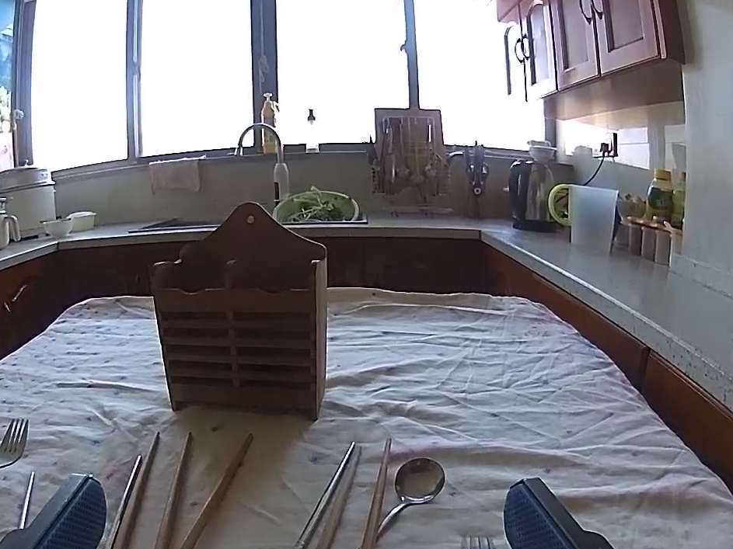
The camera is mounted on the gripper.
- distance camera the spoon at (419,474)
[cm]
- Maybe 32 cm.
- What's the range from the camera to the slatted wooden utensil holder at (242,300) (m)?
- That's 0.40 m.
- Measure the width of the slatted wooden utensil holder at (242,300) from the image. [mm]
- Just about 149 mm.
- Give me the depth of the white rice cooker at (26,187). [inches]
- Looks like 65 in.
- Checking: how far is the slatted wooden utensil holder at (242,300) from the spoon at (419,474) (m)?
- Around 0.20 m.
